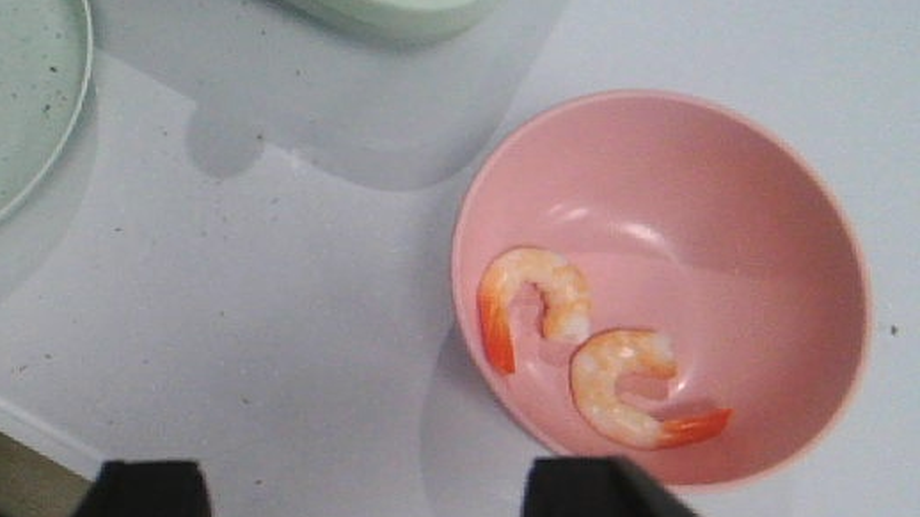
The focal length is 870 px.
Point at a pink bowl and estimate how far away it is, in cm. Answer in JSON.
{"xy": [704, 237], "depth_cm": 32.1}
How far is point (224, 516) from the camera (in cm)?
29.9
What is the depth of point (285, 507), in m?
0.301
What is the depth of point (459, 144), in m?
0.349
